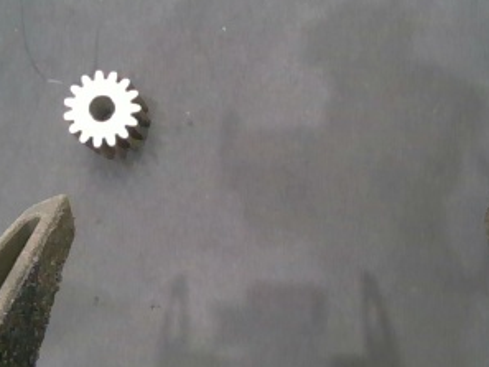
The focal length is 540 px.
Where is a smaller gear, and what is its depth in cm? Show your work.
Position in the image: (107, 114)
Opposite edges: (84, 76), (124, 148)
Span in the image = √((124 − 84)² + (148 − 76)²) = 82 px
Real span ≈ 4.4 cm
Distance = focal length × real span ÷ span in the image = 540 × 4.4 ÷ 82 = 29.0 cm
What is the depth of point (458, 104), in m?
0.299
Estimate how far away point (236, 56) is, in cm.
31.0
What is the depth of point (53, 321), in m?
0.306
